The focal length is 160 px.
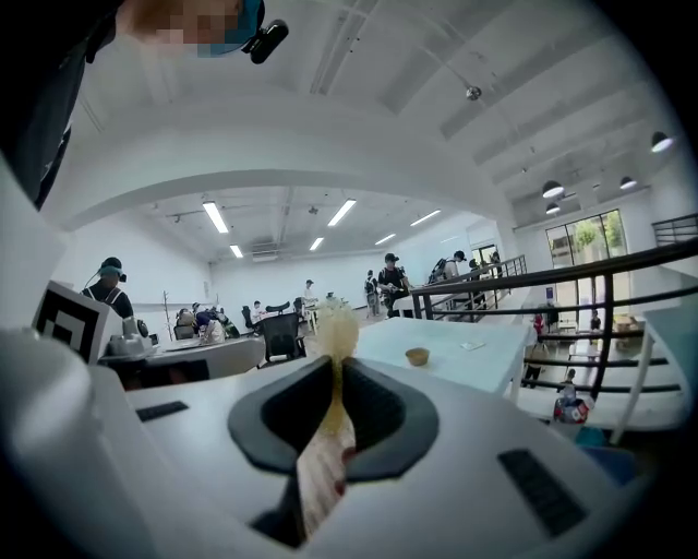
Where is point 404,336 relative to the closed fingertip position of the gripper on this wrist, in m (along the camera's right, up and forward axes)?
(0.440, -0.343, 0.931)

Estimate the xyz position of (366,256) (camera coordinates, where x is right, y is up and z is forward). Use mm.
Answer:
(1002, 828, 6046)

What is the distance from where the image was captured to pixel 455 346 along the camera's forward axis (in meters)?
0.684

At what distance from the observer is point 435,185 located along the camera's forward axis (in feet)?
6.233

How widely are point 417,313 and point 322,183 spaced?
1576 millimetres

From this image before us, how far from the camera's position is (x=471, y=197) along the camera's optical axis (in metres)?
2.377

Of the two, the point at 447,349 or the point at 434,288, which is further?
the point at 434,288

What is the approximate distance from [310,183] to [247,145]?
63.6cm

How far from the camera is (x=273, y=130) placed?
112.0 cm

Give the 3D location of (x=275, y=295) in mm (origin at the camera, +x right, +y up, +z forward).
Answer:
(-2138, -566, 5237)

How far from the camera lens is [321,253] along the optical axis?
5.582 m

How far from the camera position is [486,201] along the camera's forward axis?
2.743m

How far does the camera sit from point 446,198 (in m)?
2.025

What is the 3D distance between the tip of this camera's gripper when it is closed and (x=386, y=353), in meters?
0.865

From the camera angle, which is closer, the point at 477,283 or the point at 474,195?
the point at 477,283

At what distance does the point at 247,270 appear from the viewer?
5.035m

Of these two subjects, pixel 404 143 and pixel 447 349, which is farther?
pixel 404 143

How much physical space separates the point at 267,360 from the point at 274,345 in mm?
227

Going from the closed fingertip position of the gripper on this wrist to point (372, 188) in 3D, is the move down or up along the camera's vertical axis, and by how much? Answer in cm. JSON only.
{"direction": "up", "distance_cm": 101.1}

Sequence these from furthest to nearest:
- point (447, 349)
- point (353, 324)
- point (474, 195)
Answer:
1. point (474, 195)
2. point (447, 349)
3. point (353, 324)

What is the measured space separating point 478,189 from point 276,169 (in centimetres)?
386.0

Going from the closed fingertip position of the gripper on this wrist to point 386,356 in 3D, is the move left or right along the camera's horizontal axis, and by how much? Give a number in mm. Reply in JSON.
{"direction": "right", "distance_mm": 254}

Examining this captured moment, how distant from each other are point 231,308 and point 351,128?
18.447 ft

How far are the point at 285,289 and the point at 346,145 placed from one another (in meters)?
4.708

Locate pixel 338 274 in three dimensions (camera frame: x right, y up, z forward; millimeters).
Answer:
(-50, 126, 5653)

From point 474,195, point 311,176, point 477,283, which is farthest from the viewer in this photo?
point 474,195

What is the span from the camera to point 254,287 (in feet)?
16.576
